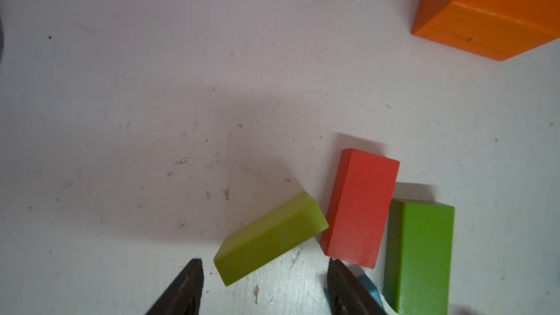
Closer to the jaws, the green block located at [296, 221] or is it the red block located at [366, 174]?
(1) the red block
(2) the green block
2
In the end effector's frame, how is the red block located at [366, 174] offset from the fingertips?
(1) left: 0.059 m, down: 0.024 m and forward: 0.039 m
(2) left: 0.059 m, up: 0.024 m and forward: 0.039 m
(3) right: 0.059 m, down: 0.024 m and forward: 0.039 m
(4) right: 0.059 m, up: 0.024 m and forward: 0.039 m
4
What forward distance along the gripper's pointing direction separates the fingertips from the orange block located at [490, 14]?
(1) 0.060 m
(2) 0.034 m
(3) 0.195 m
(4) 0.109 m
1
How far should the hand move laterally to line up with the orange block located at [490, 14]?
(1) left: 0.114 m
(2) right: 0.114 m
2
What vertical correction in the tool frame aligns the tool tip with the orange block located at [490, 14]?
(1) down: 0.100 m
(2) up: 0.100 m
2
